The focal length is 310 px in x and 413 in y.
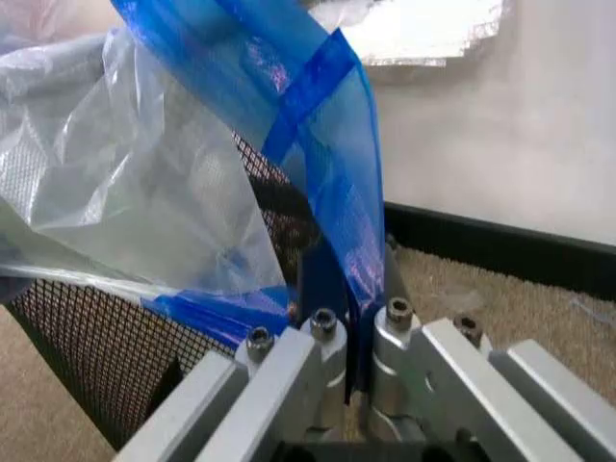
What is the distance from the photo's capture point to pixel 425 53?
291mm

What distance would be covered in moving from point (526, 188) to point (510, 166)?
24 millimetres

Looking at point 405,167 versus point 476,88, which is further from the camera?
point 405,167

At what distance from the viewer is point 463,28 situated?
26.8 cm

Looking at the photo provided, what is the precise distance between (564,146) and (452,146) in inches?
4.06

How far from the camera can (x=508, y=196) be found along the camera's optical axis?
351 millimetres

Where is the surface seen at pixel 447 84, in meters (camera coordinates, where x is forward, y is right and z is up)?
(0.342, 0.157, 0.125)

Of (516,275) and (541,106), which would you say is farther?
(516,275)

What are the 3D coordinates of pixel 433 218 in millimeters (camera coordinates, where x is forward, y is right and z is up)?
(409, 169, 16)

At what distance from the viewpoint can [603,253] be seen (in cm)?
31.5

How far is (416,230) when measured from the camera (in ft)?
1.409

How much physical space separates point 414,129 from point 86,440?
17.85 inches

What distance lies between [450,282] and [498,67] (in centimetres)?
18.9

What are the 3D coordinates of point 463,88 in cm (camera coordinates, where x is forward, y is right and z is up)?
(33.4, 17.1, 11.9)

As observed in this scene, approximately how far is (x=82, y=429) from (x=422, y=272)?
42.2cm

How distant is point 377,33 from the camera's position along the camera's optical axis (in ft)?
1.028

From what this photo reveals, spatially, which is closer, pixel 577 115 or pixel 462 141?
pixel 577 115

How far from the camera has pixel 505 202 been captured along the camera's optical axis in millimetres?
355

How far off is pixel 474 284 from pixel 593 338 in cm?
11.3

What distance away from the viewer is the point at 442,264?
41.2cm

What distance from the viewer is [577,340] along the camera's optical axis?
30.7 cm
